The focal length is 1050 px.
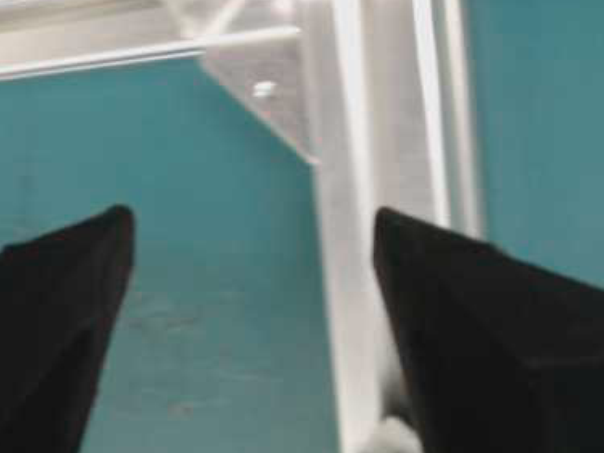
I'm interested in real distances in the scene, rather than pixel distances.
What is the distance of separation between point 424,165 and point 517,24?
4.1 centimetres

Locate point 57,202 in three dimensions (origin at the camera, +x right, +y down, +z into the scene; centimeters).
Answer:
(-7.1, -0.7, 30.3)

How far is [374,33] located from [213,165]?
0.227 feet

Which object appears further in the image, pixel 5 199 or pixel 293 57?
pixel 5 199

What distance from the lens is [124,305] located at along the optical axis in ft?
0.976

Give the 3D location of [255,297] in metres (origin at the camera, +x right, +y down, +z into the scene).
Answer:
(-0.012, 0.019, 0.279)

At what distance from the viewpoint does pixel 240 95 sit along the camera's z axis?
0.805 ft

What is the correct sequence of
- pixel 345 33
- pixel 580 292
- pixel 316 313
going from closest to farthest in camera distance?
pixel 580 292, pixel 345 33, pixel 316 313

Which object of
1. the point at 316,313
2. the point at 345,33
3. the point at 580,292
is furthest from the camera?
the point at 316,313

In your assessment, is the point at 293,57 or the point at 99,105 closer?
the point at 293,57

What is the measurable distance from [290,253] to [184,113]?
0.047 meters

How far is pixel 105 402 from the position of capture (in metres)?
0.306

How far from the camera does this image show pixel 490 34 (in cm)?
24.1

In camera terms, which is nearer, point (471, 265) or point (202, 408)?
point (471, 265)

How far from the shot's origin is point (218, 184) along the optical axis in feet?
0.913

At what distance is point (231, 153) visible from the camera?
0.903 feet

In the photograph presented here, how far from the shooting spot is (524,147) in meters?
0.242

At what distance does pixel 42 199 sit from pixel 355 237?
4.42 inches

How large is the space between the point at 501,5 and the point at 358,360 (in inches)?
3.40

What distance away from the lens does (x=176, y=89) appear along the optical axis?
0.916ft

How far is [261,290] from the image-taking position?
0.912ft

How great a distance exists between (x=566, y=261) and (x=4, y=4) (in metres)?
0.152

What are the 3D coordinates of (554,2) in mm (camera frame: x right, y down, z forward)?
(56, -49, 234)
